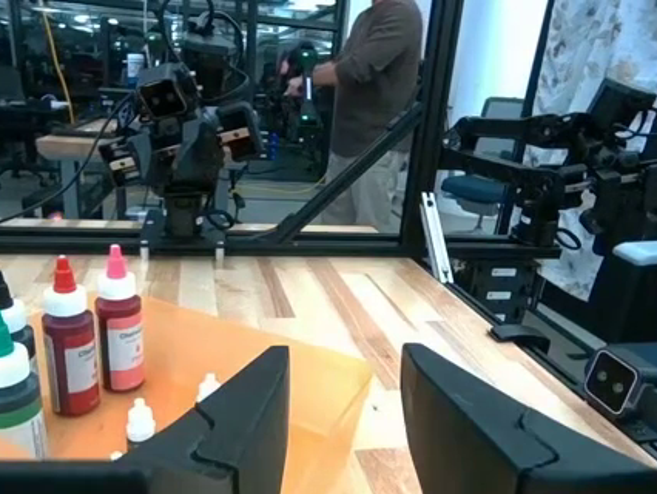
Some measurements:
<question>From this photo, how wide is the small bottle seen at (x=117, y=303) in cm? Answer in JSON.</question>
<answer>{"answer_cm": 3.2}</answer>
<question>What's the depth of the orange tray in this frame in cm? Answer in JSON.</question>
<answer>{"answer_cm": 41.6}</answer>
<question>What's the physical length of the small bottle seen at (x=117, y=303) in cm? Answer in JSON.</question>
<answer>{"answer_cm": 12.1}</answer>
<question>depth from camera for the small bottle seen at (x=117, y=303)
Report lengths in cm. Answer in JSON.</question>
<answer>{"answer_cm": 38.6}</answer>
